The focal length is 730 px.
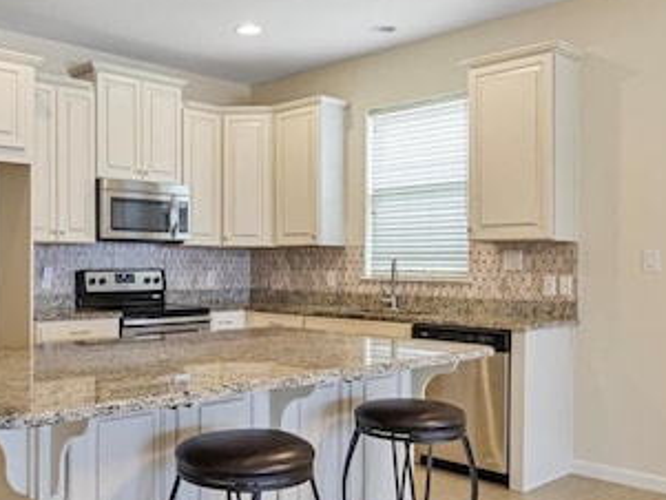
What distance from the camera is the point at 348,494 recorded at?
2875 mm

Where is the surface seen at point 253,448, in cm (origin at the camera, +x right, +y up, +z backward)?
(-22, -53, -192)

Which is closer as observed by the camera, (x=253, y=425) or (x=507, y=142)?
(x=253, y=425)

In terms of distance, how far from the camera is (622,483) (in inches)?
164

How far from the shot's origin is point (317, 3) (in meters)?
4.31

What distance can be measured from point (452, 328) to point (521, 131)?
1174mm

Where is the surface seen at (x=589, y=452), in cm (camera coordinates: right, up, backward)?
(141, -114, -432)

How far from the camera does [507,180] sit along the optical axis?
171 inches

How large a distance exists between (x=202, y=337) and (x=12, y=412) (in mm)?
1435

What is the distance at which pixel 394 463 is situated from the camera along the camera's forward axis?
8.94 ft

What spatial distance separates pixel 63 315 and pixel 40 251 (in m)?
0.60

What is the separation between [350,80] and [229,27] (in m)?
1.17

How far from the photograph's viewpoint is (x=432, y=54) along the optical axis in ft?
16.5

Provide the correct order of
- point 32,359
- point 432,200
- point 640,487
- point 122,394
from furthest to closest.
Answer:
point 432,200, point 640,487, point 32,359, point 122,394

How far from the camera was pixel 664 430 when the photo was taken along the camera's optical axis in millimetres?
4062

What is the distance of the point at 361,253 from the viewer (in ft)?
18.0

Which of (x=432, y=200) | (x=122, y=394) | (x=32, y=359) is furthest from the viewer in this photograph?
(x=432, y=200)

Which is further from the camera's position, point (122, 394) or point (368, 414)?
point (368, 414)

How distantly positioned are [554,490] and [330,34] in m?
3.07

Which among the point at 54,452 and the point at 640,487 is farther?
the point at 640,487

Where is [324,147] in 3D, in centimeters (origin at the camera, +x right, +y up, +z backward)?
(-8, 75, -540)

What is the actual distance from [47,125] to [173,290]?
66.9 inches

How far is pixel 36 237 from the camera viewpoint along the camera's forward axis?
4.31m
